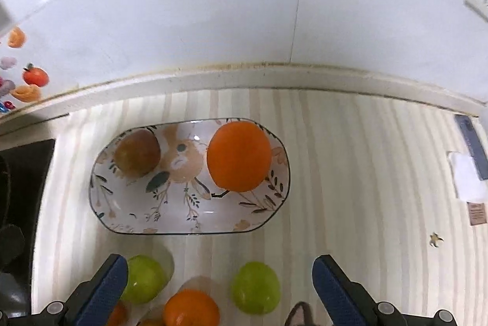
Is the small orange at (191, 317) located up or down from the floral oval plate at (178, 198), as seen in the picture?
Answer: down
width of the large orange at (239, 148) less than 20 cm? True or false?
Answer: true
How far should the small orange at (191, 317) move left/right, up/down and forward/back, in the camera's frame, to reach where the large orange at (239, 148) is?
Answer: right: 5.1 cm / up: 18.0 cm / forward: 2.3 cm
